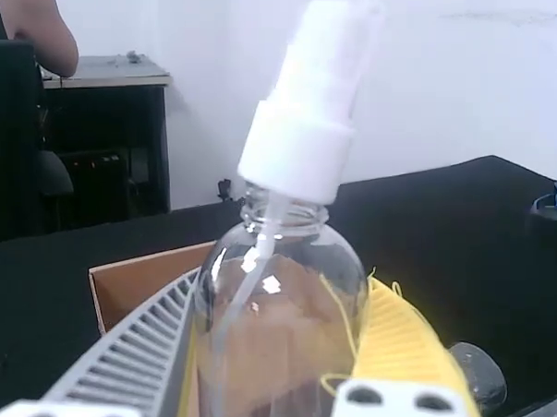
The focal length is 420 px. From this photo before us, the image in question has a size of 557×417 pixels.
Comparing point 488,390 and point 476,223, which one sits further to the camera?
point 476,223

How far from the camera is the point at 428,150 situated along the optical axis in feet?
2.667

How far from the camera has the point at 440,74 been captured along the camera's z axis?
75.7 centimetres

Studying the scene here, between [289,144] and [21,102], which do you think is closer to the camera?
[289,144]

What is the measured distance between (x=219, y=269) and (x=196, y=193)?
1.686m

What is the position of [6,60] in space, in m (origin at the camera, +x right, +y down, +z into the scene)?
(-0.389, -0.212, 0.586)

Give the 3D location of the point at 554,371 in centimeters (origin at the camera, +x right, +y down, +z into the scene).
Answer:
(20.1, 11.8, 31.4)

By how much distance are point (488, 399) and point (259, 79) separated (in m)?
1.225

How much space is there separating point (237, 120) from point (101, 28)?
59.5 centimetres

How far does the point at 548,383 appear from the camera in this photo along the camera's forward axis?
304 millimetres

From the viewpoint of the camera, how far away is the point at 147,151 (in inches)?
63.64

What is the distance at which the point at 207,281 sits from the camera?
4.28 inches

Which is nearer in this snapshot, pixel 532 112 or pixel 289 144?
pixel 289 144

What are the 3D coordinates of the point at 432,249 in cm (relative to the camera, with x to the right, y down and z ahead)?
(16.4, 4.4, 45.6)

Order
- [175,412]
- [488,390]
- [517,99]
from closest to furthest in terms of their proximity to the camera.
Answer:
[175,412] < [488,390] < [517,99]

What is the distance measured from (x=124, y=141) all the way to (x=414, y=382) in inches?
64.34

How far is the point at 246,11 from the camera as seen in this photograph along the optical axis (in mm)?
1322

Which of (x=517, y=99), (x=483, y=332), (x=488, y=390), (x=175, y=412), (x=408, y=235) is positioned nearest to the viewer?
(x=175, y=412)

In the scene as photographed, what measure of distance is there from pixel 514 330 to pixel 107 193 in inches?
59.90

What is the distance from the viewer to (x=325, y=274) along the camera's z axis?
0.102 m

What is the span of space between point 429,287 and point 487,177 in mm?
330

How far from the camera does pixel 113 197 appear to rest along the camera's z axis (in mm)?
1616

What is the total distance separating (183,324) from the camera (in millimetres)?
101
